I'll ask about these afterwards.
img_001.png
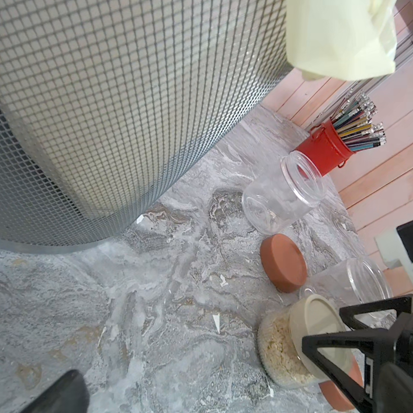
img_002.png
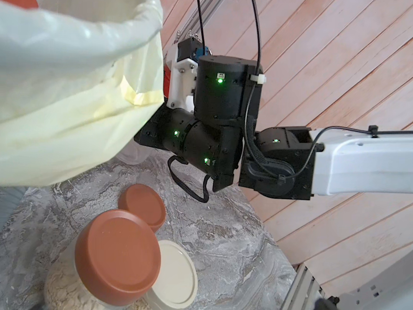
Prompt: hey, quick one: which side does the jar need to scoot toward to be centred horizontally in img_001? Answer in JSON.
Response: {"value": "left"}

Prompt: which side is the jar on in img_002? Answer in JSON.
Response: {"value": "left"}

